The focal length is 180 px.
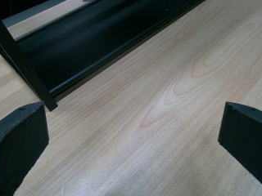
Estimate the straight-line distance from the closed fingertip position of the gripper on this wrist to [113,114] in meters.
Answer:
0.035

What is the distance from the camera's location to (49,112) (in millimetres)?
158

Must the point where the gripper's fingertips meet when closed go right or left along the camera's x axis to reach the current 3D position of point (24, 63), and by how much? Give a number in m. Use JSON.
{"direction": "left", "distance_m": 0.075}

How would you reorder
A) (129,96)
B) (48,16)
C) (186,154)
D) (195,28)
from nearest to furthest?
(186,154) < (129,96) < (195,28) < (48,16)

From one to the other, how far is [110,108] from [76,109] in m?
0.032

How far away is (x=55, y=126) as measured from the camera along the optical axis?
145 millimetres

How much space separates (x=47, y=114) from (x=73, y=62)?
71mm

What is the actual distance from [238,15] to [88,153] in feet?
0.790

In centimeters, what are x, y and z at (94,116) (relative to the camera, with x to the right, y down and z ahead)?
(-3.1, 1.5, 14.7)

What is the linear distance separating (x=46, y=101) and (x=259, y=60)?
7.48 inches

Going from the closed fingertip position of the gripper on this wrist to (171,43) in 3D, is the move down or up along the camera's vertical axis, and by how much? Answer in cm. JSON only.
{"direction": "up", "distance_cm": 7.1}

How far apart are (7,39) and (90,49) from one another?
0.380ft

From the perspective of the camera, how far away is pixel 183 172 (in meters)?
0.105

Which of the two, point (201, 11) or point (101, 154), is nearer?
point (101, 154)

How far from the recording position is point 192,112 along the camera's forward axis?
13.5 cm

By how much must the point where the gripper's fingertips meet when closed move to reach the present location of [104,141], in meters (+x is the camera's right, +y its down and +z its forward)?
(-0.018, 0.024, 0.014)

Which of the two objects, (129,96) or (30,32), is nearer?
(129,96)

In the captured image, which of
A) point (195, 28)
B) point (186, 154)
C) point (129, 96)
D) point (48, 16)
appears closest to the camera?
point (186, 154)

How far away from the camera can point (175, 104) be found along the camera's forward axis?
0.143m

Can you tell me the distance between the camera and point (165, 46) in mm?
209

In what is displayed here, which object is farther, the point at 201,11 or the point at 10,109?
the point at 201,11

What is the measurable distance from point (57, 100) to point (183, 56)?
5.31 inches

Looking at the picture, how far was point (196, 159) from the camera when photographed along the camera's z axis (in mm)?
109

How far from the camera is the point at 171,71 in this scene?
6.83 inches

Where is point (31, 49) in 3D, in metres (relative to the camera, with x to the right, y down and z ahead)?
(-0.146, -0.072, 0.248)

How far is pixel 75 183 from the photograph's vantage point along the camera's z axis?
10.8cm

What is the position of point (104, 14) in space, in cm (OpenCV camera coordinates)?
(-4.6, -14.3, 29.9)
